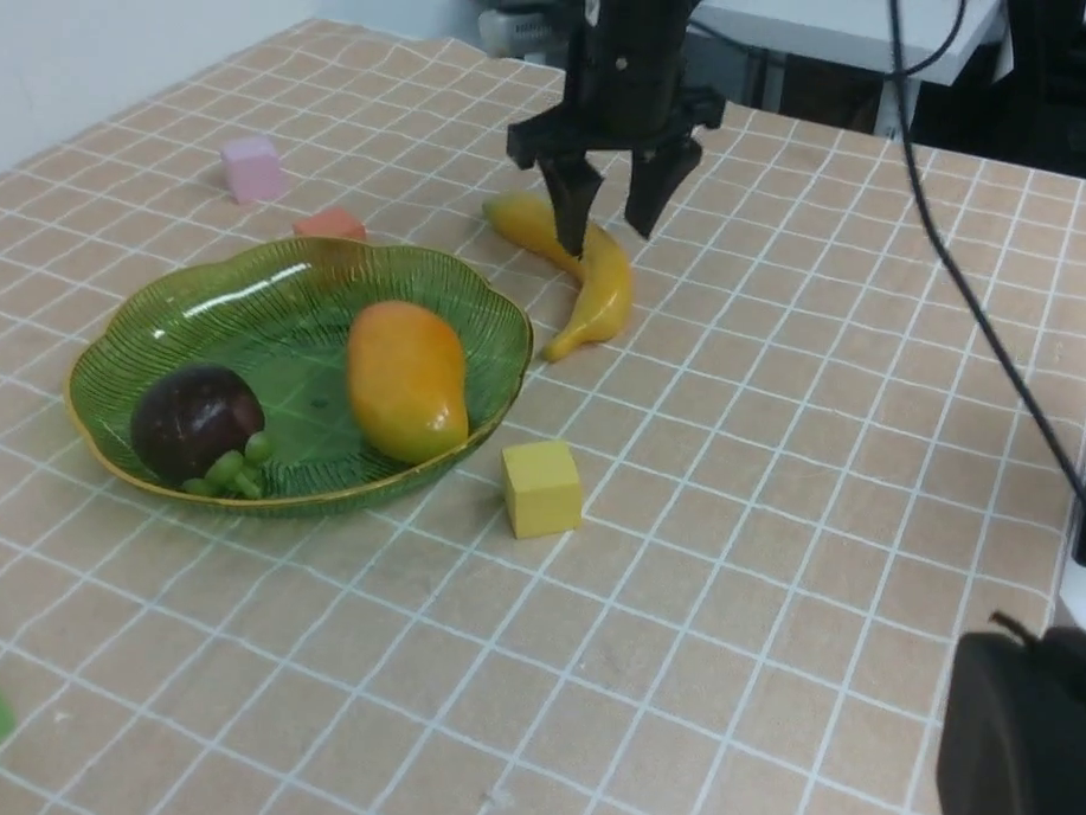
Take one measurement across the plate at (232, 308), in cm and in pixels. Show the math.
Actual size ≈ 25.5 cm
Edge pixels: (66, 376), (524, 376)
Size in pixels = 524 − 66 = 458 px
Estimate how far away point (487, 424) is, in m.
0.570
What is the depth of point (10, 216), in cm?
82.9
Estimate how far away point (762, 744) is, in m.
0.471
